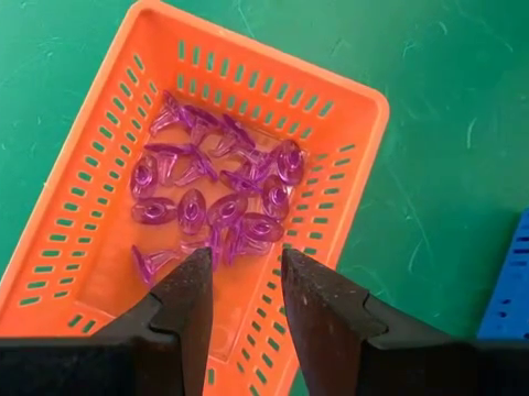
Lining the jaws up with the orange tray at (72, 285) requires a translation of 8 cm left and 4 cm down.
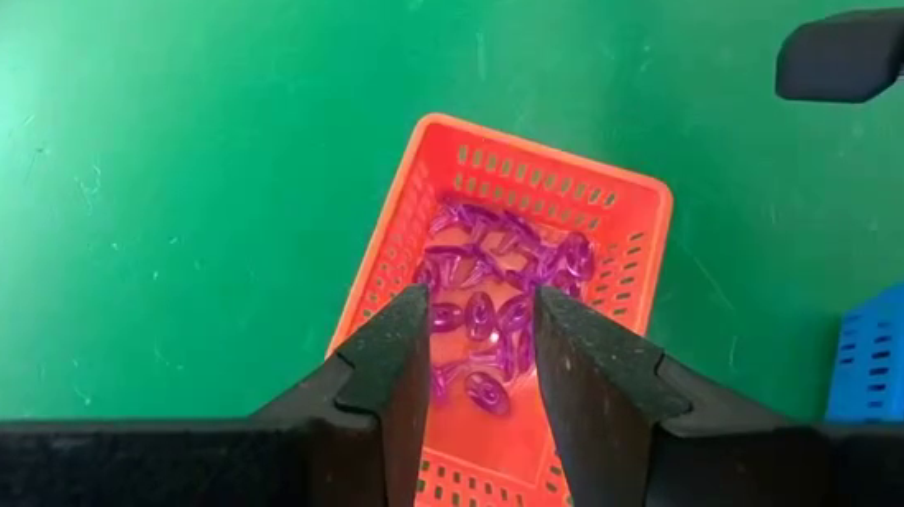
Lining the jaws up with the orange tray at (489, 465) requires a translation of 1 cm right and 13 cm down.
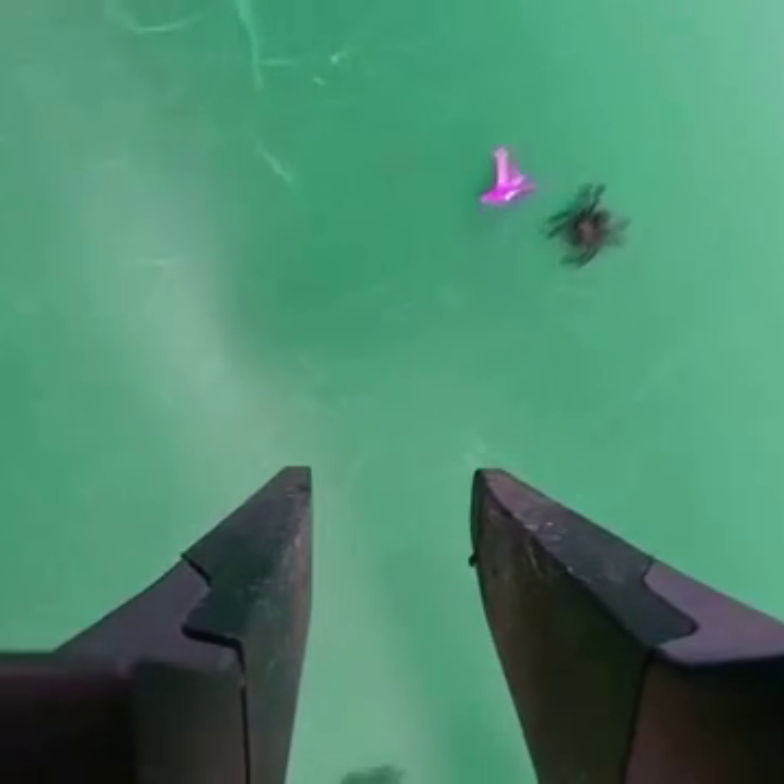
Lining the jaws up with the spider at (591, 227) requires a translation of 9 cm right and 2 cm up.
